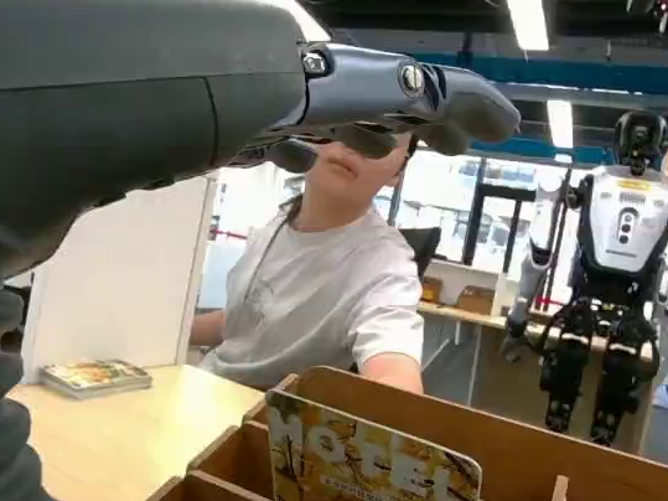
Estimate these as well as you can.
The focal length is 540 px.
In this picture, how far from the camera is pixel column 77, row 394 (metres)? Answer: 0.485
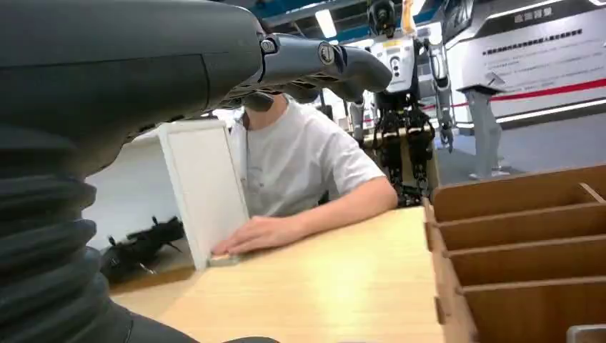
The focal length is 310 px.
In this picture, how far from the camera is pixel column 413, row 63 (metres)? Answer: 1.805
